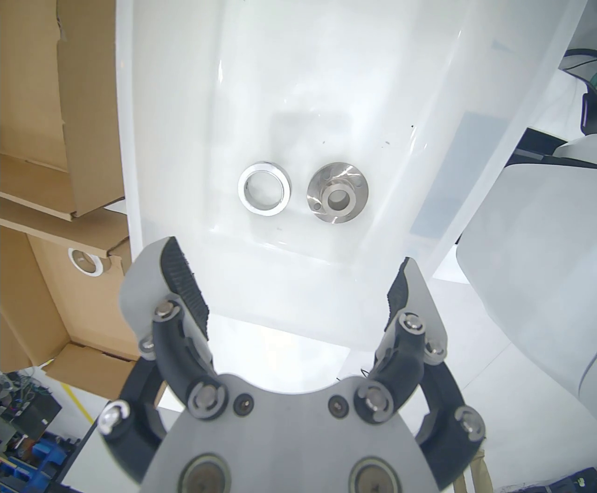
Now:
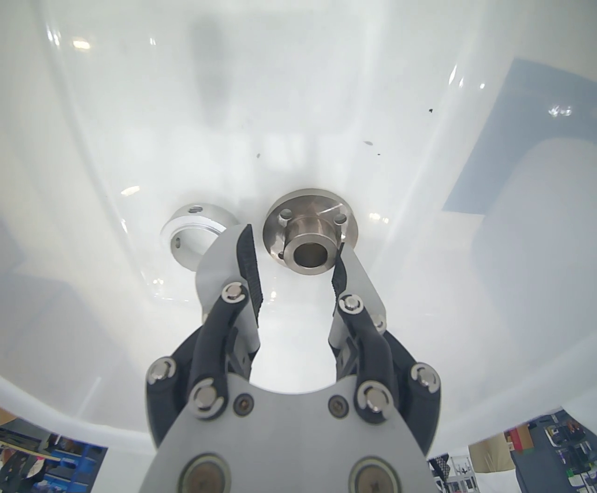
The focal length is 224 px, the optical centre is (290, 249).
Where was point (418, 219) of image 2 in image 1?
[409, 191]
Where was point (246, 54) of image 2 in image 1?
[322, 79]
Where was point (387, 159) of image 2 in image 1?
[392, 147]
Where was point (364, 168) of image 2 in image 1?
[378, 151]
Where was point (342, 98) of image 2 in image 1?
[369, 108]
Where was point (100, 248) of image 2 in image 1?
[186, 190]
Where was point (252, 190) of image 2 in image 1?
[307, 158]
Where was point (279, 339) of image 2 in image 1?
[297, 294]
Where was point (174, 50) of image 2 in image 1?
[283, 70]
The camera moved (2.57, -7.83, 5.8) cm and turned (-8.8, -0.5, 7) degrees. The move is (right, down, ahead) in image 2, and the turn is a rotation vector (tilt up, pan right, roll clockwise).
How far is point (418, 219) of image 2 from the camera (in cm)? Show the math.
Same point in image 1: (409, 191)
Lens distortion: small
Corrected for the turn = (409, 191) rotated by (8.8, 0.5, -7) degrees = (408, 137)
Disparity in y = 137 − 219 = -82 px
Pixels from centre = 137 − 249 = -112 px
Depth = (focal length × move down − pixels from centre × move ahead) ÷ disparity = (224 × (-7.83) − (-112) × 5.8) ÷ (-82) = (-1753.92 − (-649.6)) ÷ (-82) = -1104.32 ÷ (-82) = 13.5 cm
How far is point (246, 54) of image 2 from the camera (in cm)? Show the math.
Same point in image 1: (322, 79)
Lens distortion: too large to triangulate
Estimated depth ≈ 8.7 cm
